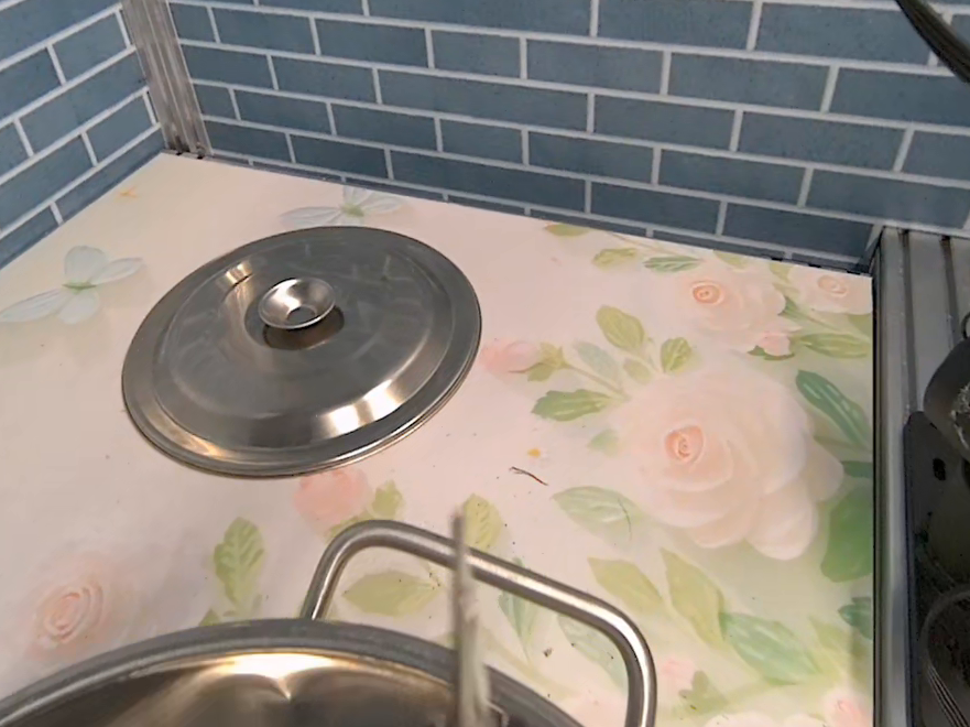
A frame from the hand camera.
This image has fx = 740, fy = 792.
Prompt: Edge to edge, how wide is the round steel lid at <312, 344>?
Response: 25.3 cm.

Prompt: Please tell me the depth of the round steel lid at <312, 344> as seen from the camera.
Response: 52.3 cm.

